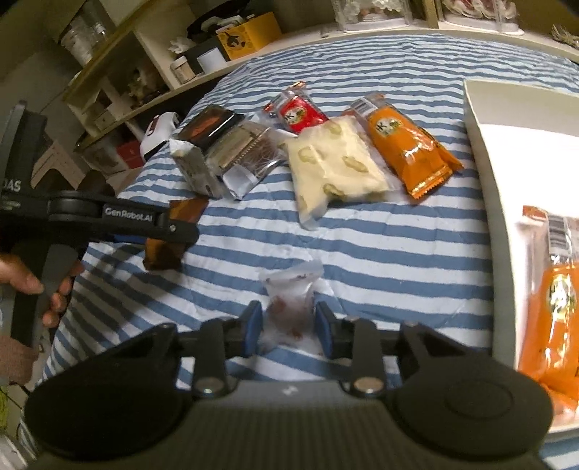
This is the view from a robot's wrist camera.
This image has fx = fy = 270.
Does point [312, 159] appear closer to the camera than point [96, 125] in this picture? Answer: yes
So how far is point [332, 47] from point [312, 159]? Answer in a sentence. Answer: The segment joining point [332, 47] and point [312, 159] has a length of 34.8 centimeters.
Need depth of point [186, 229] from the camera. Tell me briefly. Answer: The depth at point [186, 229] is 20.1 centimeters.
